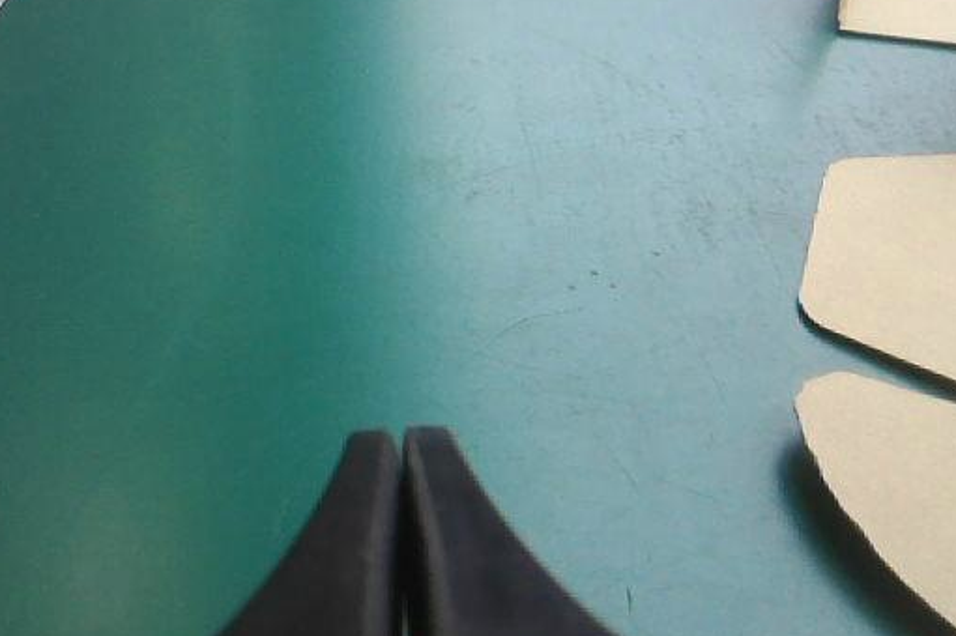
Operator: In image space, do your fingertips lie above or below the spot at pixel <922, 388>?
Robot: The fingertips appear below the spot at pixel <922, 388> in the frame.
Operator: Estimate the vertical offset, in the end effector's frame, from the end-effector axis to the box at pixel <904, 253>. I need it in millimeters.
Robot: Move 64 mm down.
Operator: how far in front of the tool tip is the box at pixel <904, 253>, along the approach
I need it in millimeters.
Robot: About 258 mm along the axis.
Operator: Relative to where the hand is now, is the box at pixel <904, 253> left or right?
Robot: Right, judging by the image.
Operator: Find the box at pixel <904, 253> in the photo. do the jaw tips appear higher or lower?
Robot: In the photo, the jaw tips appear lower than the box at pixel <904, 253>.
